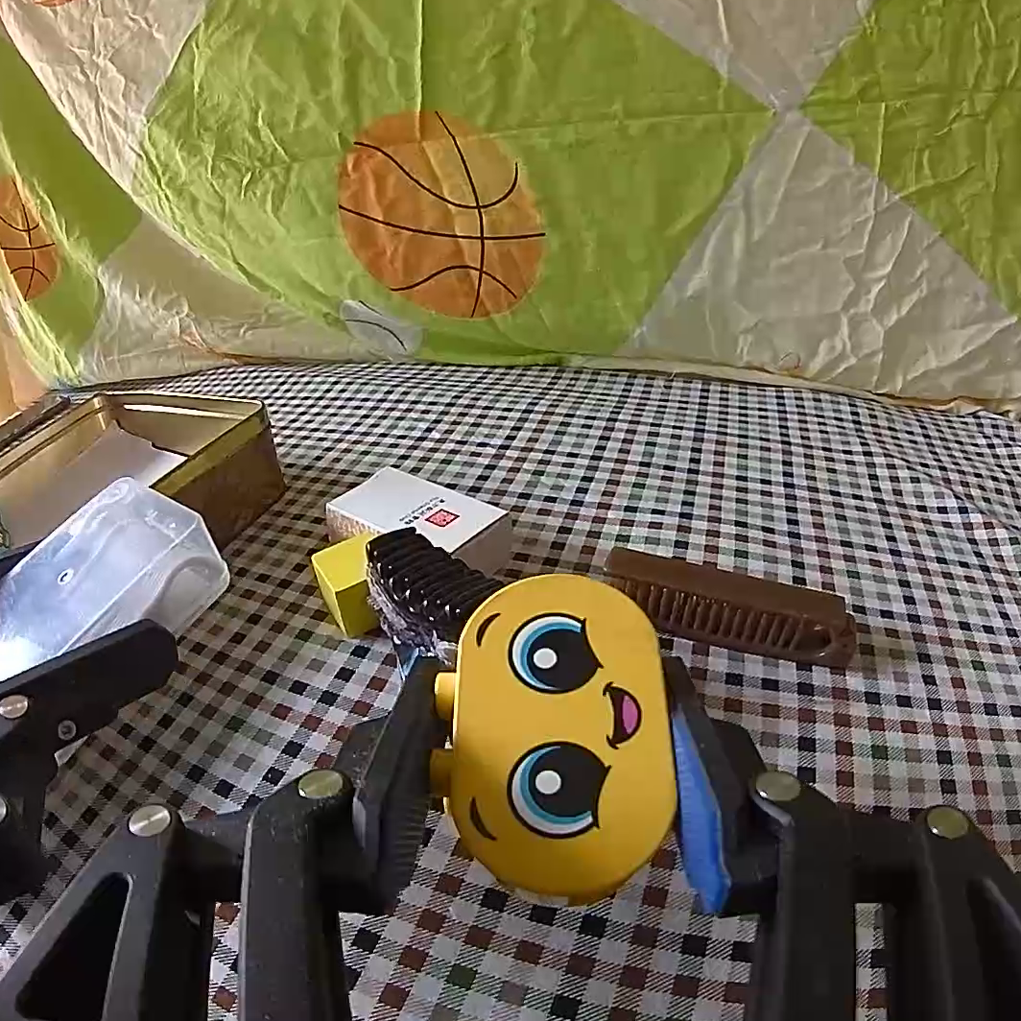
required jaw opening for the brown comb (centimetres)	3
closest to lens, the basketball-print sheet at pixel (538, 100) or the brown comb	brown comb
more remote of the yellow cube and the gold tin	gold tin
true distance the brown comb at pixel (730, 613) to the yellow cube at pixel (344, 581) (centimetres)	14
